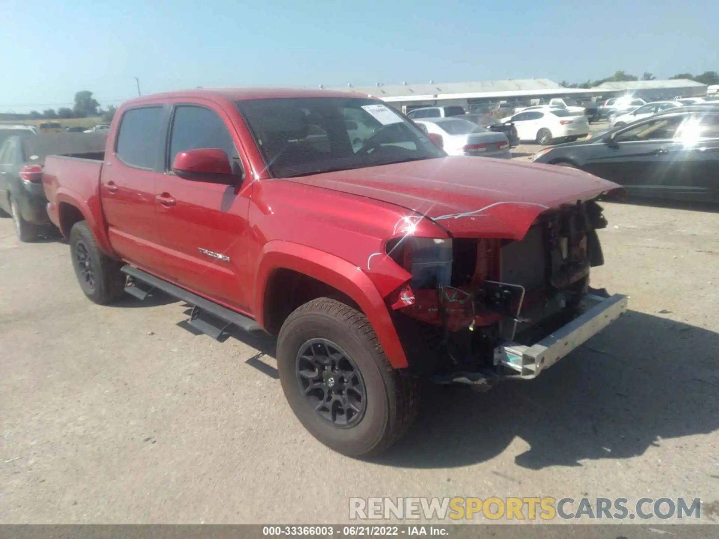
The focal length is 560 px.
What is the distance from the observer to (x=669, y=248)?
658 cm

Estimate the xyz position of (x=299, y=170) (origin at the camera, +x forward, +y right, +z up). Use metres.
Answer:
(3.54, -0.38, 0.63)

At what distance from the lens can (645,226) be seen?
7762mm

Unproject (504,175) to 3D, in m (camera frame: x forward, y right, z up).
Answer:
(3.41, 0.88, 0.57)

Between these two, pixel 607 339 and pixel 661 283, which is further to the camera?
pixel 661 283

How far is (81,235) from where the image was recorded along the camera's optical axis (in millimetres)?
5609

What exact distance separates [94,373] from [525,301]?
10.7ft

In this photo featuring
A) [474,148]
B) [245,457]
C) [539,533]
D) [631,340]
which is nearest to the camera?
[539,533]

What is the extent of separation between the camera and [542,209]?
274 cm

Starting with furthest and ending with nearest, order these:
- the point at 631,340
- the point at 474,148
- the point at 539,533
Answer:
the point at 474,148 → the point at 631,340 → the point at 539,533

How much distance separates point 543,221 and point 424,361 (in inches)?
41.5

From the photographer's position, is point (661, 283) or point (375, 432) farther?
point (661, 283)

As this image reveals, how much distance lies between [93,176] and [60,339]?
1509 millimetres

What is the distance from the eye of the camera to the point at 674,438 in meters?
3.12

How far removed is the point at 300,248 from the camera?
9.82 feet

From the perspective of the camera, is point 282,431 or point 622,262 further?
point 622,262

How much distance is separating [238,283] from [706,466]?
9.23 feet

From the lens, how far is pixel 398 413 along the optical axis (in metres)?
2.83

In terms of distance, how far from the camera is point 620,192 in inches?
134

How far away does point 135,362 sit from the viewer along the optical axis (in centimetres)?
449

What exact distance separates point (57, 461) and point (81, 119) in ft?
194

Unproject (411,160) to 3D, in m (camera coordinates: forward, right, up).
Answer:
(4.08, 0.38, 0.80)

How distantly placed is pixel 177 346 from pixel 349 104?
246 centimetres
